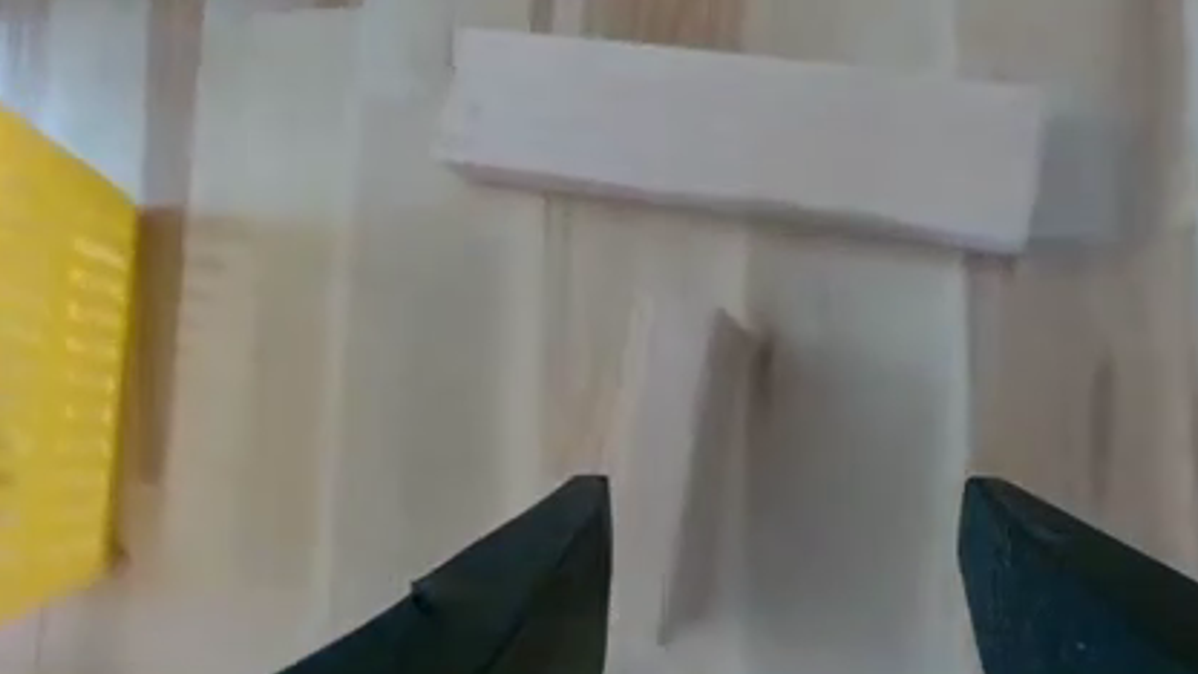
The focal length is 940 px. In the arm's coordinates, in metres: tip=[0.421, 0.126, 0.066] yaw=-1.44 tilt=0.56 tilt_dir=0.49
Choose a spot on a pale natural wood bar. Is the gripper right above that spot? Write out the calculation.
Pale natural wood bar: pixel (741, 139)
Going straight down, the gripper lands at: (856, 524)
Error right in the image ≈ -0.019 m
Error up in the image ≈ 0.075 m
Image right, in the arm's axes = (cos(yaw), sin(yaw)) = (cos(-1.44), sin(-1.44)) = (0.130, -0.991)
Image up, in the arm's axes = (-sin(yaw), cos(yaw)) = (0.991, 0.130)
Move = error right × image right + error up × image up = -0.019 × (0.130, -0.991) + 0.075 × (0.991, 0.130) = (0.072, 0.029) m
Target = tip + move = (0.421, 0.126) + (0.072, 0.029) = (0.493, 0.155) m
Length of the move = √(0.072² + 0.029²) = 0.078 m
Lined up (within 0.02 m)? 0.078 ≥ 0.02, so no
